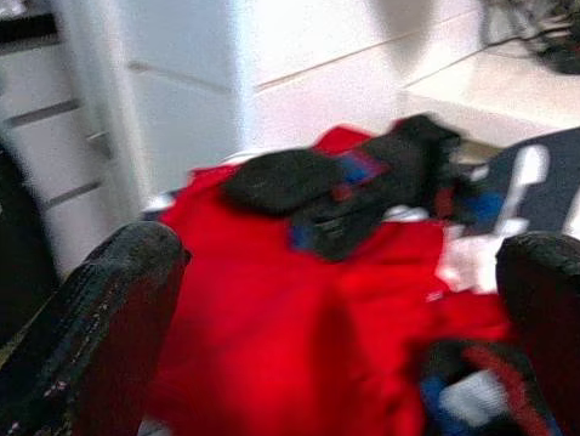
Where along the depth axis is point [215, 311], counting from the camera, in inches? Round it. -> about 8 in
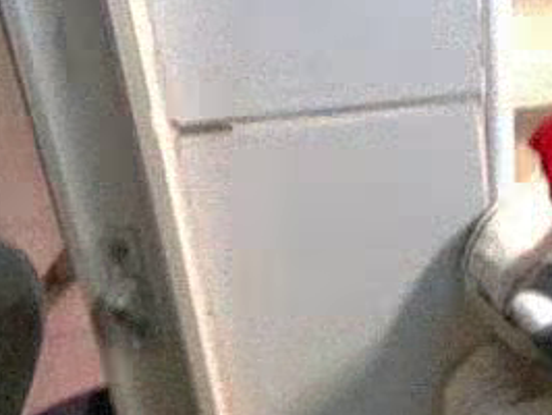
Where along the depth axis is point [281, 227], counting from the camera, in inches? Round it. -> about 14 in
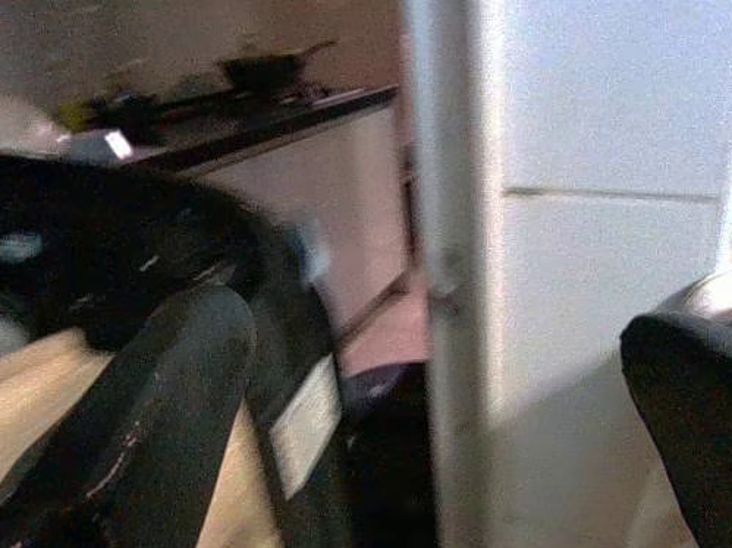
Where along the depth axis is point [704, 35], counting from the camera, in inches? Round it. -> about 11 in
